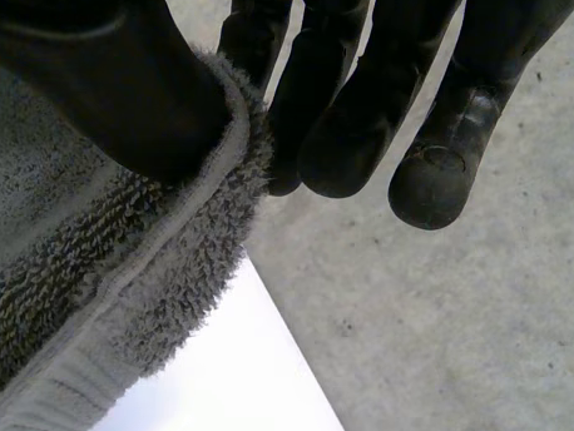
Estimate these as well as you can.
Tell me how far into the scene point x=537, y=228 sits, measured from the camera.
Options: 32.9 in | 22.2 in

22.2 in

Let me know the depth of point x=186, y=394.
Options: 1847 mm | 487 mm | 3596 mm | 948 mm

487 mm

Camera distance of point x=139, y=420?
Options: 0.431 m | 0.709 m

0.431 m

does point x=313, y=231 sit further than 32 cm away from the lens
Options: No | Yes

Yes

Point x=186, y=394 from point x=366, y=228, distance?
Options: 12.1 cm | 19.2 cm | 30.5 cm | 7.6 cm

30.5 cm

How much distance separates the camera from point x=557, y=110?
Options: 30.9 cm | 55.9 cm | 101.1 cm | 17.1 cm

55.9 cm

